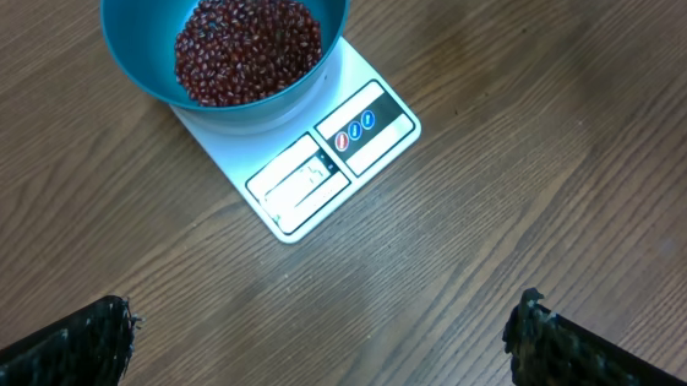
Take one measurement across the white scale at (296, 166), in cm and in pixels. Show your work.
True size ≈ 15.3 cm
Edge pixels: (229, 179), (369, 64)
Size in the image = √((369 − 229)² + (179 − 64)²) = 181 px
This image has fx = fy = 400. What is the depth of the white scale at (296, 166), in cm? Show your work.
Distance from the camera = focal length × true size / size in the image = 400 × 15.3 / 181 = 33.8 cm
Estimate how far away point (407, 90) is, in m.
0.359
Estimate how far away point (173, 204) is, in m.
0.340
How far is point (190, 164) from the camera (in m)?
0.348
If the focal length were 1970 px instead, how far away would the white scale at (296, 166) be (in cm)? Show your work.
Distance from the camera = focal length × true size / size in the image = 1970 × 15.3 / 181 = 166.5 cm
